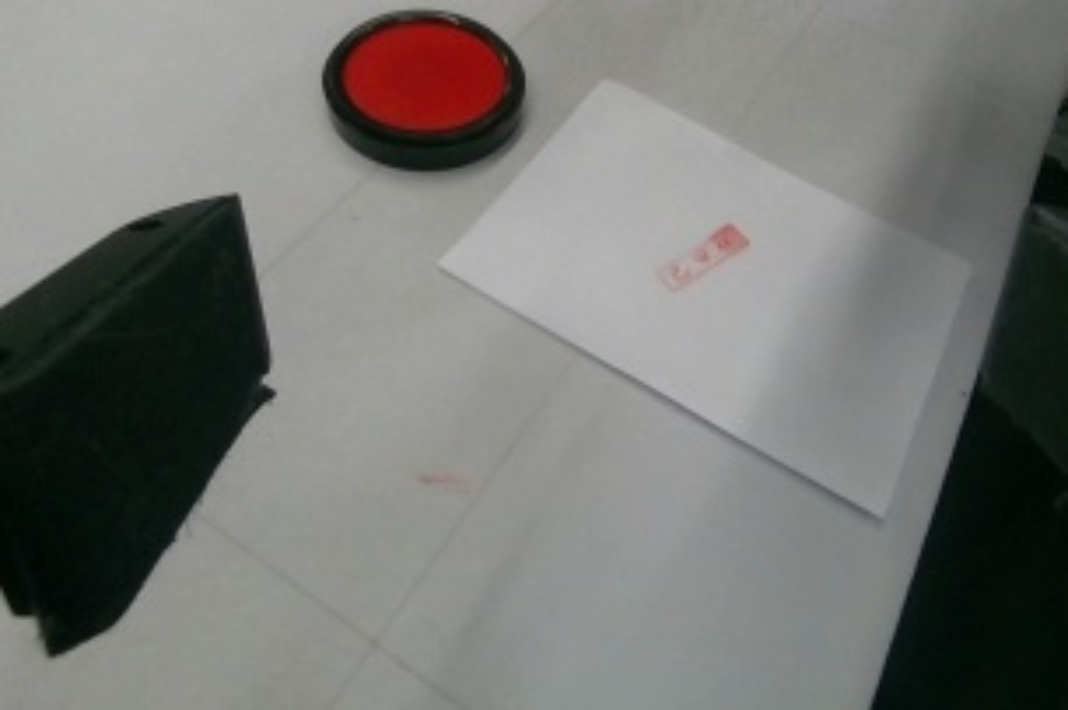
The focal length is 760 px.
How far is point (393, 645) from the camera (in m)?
0.176
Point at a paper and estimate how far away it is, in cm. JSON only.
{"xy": [663, 250], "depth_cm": 24.9}
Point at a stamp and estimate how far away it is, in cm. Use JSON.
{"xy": [726, 239], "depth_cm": 25.5}
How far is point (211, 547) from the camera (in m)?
0.183
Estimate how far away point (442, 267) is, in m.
0.234
